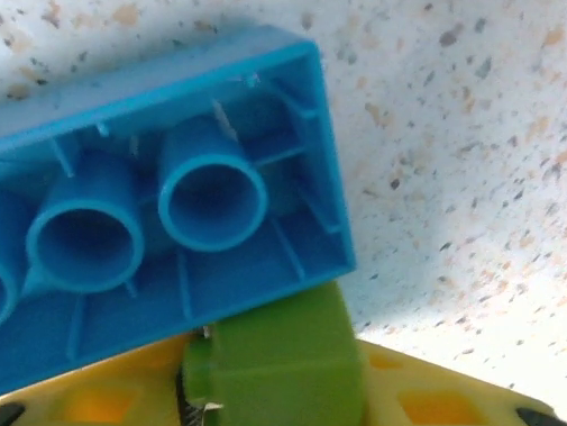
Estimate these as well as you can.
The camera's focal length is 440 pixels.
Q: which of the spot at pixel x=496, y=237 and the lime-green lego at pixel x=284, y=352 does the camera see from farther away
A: the spot at pixel x=496, y=237
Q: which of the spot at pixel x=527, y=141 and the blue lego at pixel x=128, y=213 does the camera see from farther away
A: the spot at pixel x=527, y=141
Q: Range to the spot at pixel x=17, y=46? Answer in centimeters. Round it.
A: 6 centimeters
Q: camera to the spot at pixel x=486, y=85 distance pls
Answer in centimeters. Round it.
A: 8 centimeters
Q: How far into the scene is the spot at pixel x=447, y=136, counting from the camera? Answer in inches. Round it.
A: 3 inches
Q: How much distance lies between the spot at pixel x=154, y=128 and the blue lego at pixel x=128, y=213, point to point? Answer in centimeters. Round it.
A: 2 centimeters
